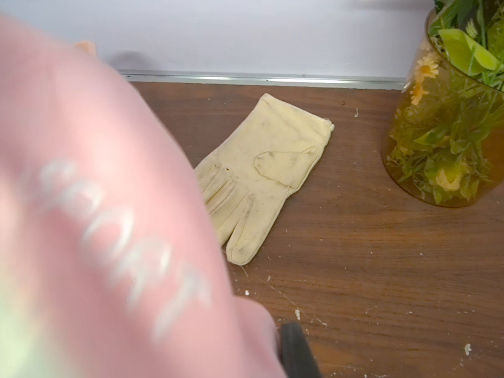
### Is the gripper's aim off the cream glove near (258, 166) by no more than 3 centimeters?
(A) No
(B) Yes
A

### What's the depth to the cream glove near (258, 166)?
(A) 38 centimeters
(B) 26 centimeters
A

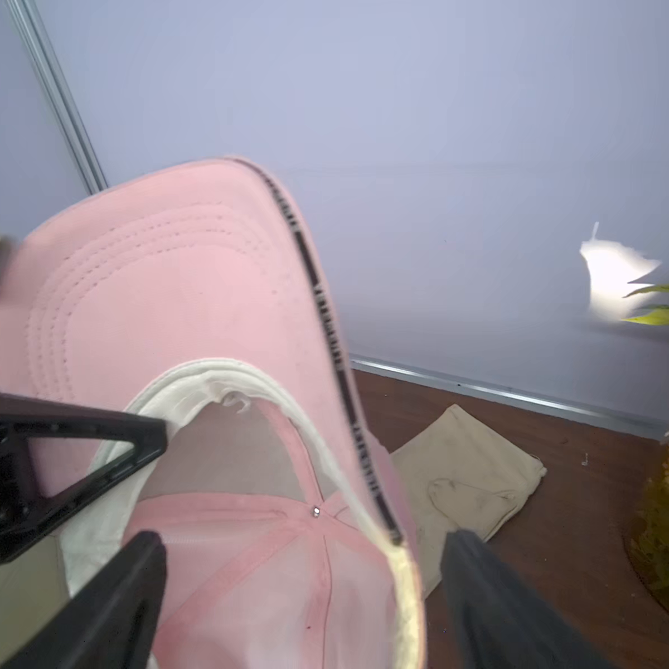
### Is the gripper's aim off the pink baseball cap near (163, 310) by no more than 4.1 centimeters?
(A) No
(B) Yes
A

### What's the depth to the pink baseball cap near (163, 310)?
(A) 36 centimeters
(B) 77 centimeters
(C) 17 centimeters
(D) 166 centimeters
C

